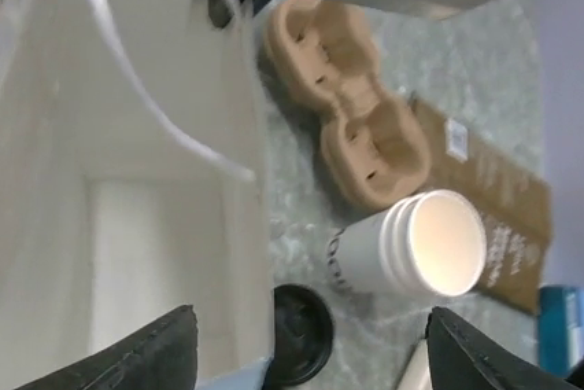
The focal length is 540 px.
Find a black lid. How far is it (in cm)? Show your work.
Pixel: (300, 333)
Endpoints: (297, 384), (306, 288)
Size in pixels = sqrt((306 - 297)^2 + (384 - 288)^2) = 96 px
True size: about 9.0 cm
Distance from the camera = focal length * true size / size in pixels = 540 * 9.0 / 96 = 50.6 cm
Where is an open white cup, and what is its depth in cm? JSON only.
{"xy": [425, 246], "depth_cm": 43.3}
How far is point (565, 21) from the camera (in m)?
0.780
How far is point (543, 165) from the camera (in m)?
0.785
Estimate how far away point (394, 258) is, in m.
0.437
